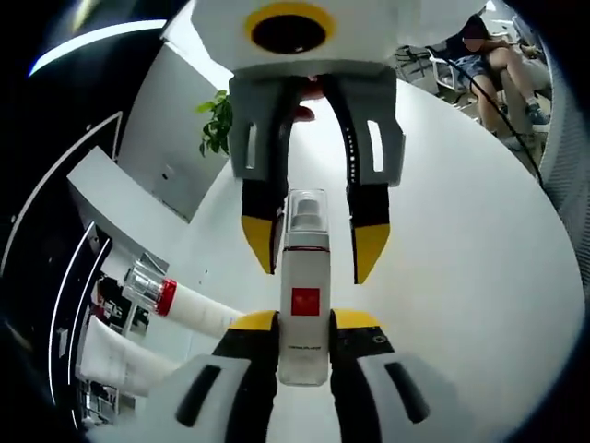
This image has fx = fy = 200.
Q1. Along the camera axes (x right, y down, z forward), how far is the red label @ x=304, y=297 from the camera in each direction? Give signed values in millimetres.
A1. [3, 40, 97]

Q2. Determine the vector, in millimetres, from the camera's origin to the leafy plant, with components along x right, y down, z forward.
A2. [-356, -390, 725]

